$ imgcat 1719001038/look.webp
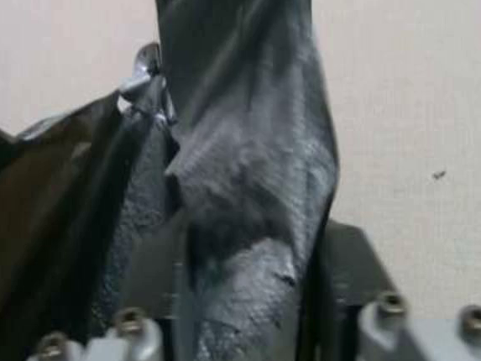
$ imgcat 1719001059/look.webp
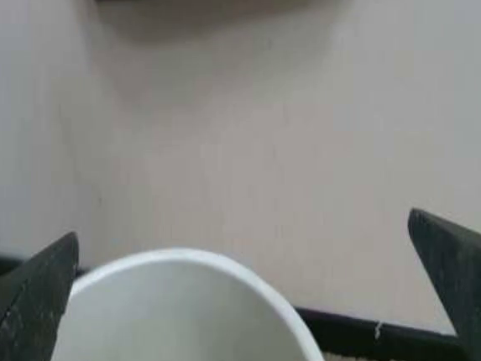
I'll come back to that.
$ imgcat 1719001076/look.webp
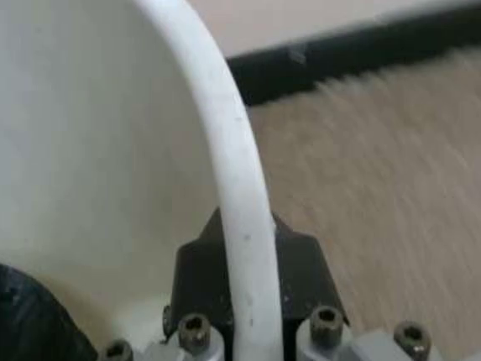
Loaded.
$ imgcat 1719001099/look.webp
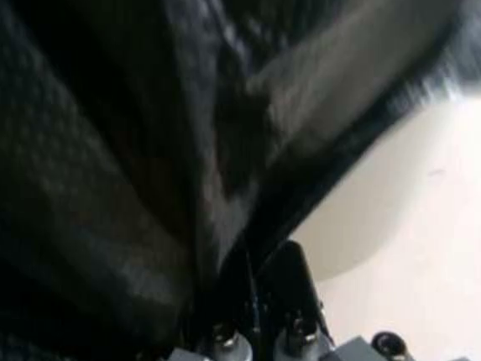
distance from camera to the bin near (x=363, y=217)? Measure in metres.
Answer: Roughly 0.393 m.
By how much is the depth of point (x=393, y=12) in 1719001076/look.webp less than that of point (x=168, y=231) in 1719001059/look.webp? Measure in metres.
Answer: 0.178 m.
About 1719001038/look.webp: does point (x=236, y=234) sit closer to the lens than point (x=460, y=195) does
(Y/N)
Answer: Y.
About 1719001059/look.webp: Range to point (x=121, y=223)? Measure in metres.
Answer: Roughly 0.663 m.
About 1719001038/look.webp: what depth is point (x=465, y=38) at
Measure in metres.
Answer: Roughly 0.190 m.
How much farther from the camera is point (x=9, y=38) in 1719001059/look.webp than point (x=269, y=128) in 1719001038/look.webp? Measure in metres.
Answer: 0.428 m.
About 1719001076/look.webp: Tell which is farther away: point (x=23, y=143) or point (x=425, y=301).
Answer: Point (x=425, y=301).
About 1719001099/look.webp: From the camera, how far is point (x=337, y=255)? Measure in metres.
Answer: Roughly 0.399 m.
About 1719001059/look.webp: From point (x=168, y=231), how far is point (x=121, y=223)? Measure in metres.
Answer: Roughly 0.084 m.
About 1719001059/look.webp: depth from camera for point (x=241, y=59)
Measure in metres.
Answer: Roughly 0.480 m.
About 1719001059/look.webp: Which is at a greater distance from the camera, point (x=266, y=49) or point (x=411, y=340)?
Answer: Point (x=411, y=340).
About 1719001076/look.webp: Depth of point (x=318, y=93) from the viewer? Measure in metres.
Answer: Roughly 0.449 m.
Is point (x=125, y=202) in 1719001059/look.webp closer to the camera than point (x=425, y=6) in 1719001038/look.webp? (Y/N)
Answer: N.
